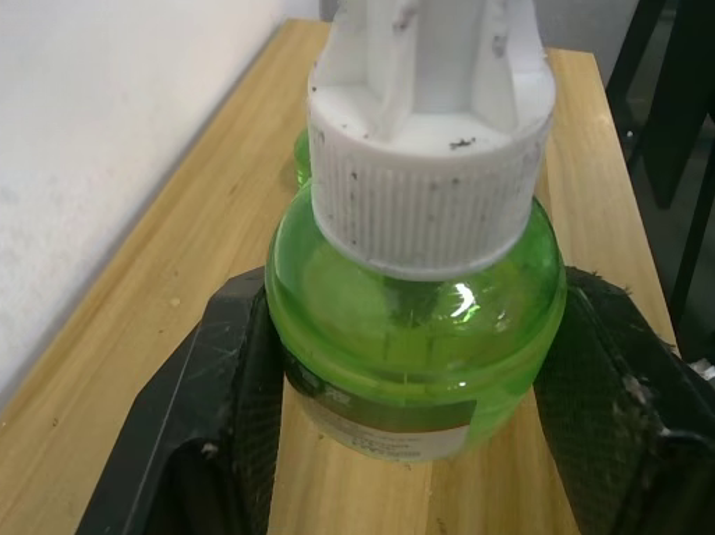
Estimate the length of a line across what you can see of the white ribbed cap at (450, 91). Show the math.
Physical size ≈ 2.5 cm
Edges: (310, 91), (554, 91)
Size in pixels = 554 − 310 = 244 px
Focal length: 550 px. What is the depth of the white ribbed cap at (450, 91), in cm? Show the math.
Distance from the camera = focal length × physical size / size in pixels = 550 × 2.5 / 244 = 5.6 cm
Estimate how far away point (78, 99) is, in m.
0.261
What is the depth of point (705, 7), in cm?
80.1
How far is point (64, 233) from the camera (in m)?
0.265
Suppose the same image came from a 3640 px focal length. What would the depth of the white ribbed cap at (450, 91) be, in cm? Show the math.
Distance from the camera = focal length × physical size / size in pixels = 3640 × 2.5 / 244 = 37.3 cm
